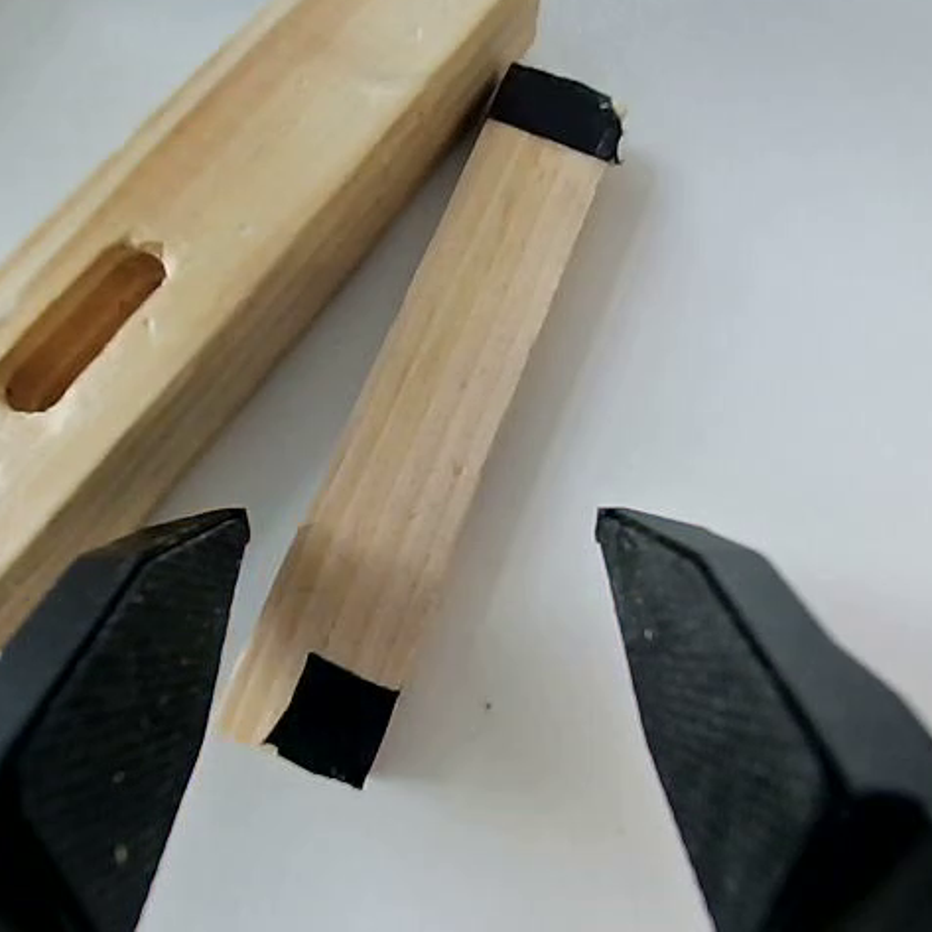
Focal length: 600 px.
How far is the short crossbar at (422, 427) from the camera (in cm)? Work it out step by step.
Physical span ≈ 13.8 cm
Endpoints: (288, 758), (565, 79)
Span in pixels = √((565 − 288)² + (758 − 79)²) = 733 px
Depth = focal length × physical span ÷ span in pixels = 600 × 13.8 ÷ 733 = 11.3 cm
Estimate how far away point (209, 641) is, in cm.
8.7
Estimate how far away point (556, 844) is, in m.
0.10
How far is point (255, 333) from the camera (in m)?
0.10
